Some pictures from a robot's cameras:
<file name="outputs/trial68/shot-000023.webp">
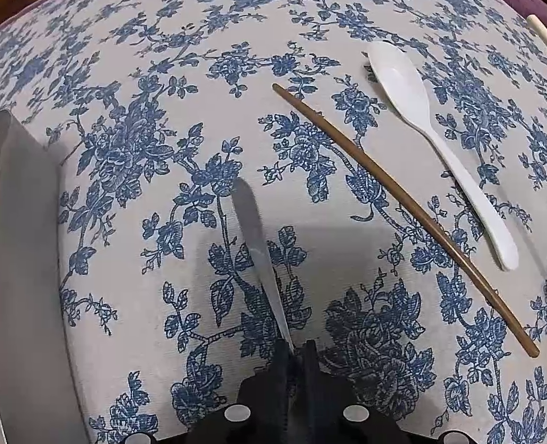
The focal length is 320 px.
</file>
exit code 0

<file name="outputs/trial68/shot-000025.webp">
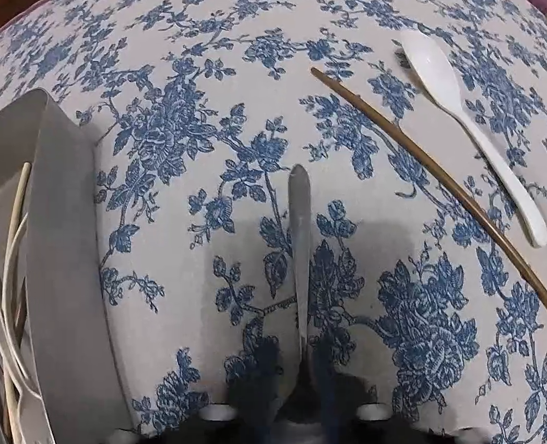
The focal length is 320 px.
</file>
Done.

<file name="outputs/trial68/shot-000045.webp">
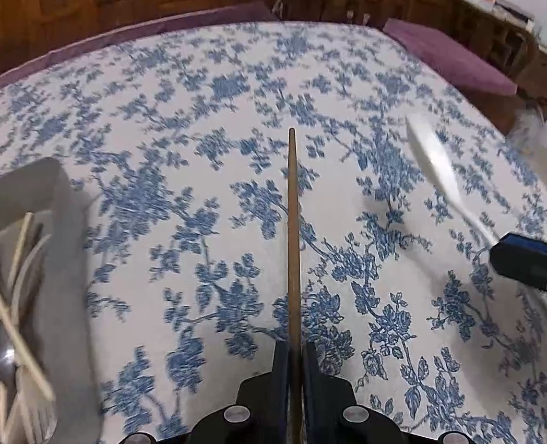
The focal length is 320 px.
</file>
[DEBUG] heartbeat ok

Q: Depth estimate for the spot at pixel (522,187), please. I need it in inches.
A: Around 12 in
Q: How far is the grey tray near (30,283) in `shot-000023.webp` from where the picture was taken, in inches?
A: Around 4 in
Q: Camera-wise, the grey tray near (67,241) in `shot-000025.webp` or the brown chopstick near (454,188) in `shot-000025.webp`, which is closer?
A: The grey tray
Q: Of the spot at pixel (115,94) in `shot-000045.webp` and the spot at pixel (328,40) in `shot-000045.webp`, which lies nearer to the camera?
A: The spot at pixel (115,94) in `shot-000045.webp`
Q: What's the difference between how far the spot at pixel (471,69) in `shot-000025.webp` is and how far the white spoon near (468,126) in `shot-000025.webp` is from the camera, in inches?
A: Around 1 in
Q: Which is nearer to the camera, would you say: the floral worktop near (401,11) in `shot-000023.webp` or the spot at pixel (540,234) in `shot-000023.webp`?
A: The spot at pixel (540,234) in `shot-000023.webp`
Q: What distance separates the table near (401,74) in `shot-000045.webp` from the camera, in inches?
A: Around 18 in
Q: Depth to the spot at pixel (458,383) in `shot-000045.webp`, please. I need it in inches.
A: Around 7 in
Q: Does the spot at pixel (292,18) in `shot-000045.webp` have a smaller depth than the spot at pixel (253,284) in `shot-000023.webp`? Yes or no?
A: No
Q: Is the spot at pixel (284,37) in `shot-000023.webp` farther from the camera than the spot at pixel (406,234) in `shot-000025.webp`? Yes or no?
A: Yes
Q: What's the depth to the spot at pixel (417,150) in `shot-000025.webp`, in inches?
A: Around 6 in
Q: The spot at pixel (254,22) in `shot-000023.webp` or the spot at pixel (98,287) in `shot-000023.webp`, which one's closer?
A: The spot at pixel (98,287) in `shot-000023.webp`
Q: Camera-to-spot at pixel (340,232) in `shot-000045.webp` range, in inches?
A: Around 9 in
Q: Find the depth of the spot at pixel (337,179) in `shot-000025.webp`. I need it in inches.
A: Around 6 in
